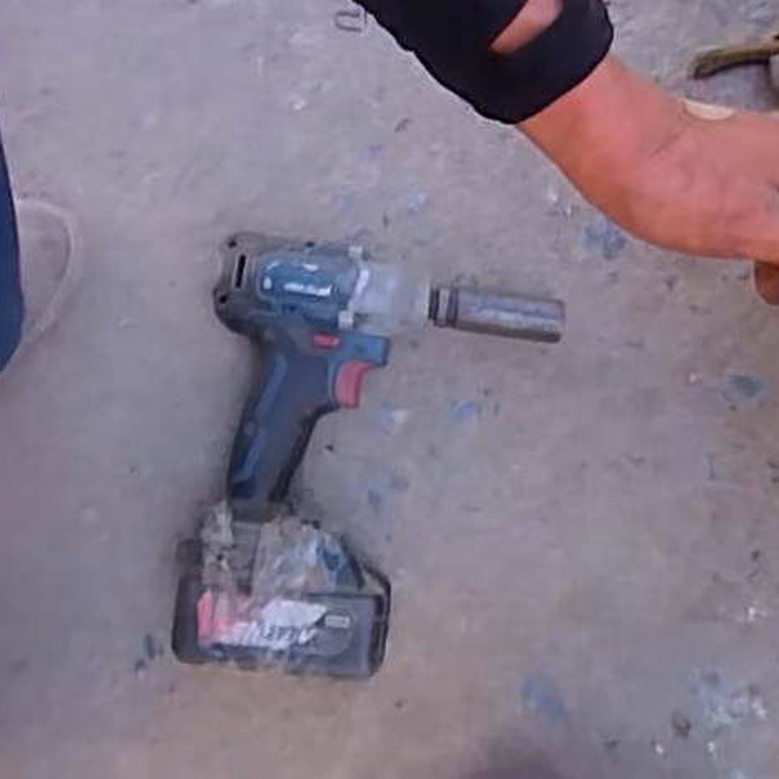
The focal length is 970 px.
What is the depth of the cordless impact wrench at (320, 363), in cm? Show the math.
Opposite edges: (393, 258), (336, 678)
True span across the view ~ 24.9 cm
Apparent span = sqrt((393 - 336)**2 + (678 - 258)**2) = 424 px
Depth = focal length * true span / apparent span = 970 * 24.9 / 424 = 57.0 cm
